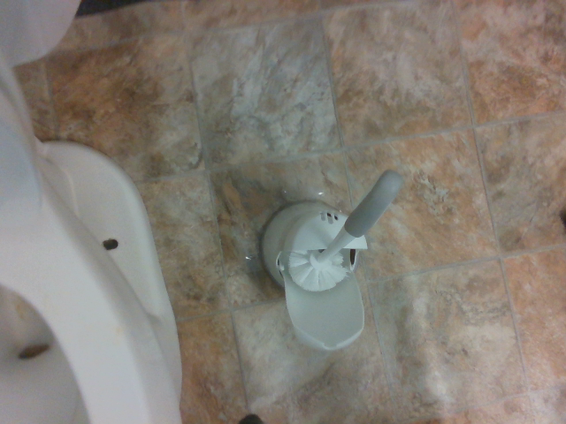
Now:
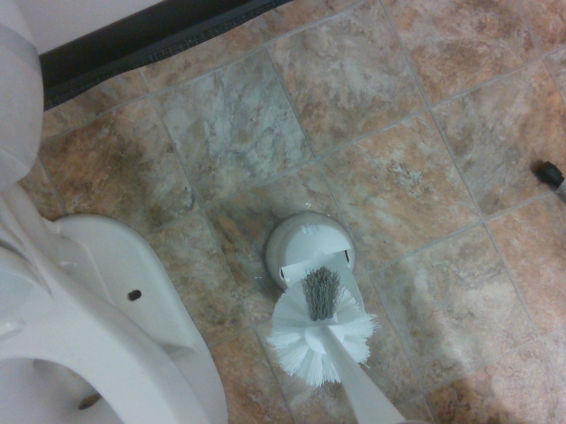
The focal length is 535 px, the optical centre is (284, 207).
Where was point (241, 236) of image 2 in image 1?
[243, 210]
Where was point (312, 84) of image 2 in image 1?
[359, 69]
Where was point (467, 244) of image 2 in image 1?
[478, 278]
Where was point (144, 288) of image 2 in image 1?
[123, 239]
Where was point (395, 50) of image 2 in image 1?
[454, 58]
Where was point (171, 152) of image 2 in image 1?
[190, 101]
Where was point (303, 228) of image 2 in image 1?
[320, 215]
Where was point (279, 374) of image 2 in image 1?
[247, 370]
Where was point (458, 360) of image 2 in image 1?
[440, 398]
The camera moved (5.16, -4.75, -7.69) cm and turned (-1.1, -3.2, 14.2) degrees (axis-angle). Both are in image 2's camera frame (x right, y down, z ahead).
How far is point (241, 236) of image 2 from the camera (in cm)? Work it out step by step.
In image 1: (243, 210)
Lens distortion: small
Corrected for the turn = (243, 210) rotated by (1.1, 3.2, -14.2) degrees = (273, 206)
Disparity in x = 273 - 241 = 32 px
Pixels from centre = 273 - 284 = -11 px
Depth = (focal length * move right - pixels from centre * move ahead) / disparity = (535 * 5.16 - (-11) * (-7.69)) / 32 = (2760.6 - 84.59) / 32 = 2676.01 / 32 = 83.6 cm
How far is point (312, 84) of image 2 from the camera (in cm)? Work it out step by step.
In image 1: (359, 69)
Lens distortion: small
Corrected for the turn = (359, 69) rotated by (1.1, 3.2, -14.2) degrees = (352, 39)
Disparity in y = 39 - 84 = -45 px
Pixels from centre = 39 - 207 = -168 px
Depth = (focal length * move down - pixels from centre * move ahead) / disparity = (535 * (-4.75) - (-168) * (-7.69)) / (-45) = (-2541.25 - 1291.92) / (-45) = -3833.17 / (-45) = 85.2 cm
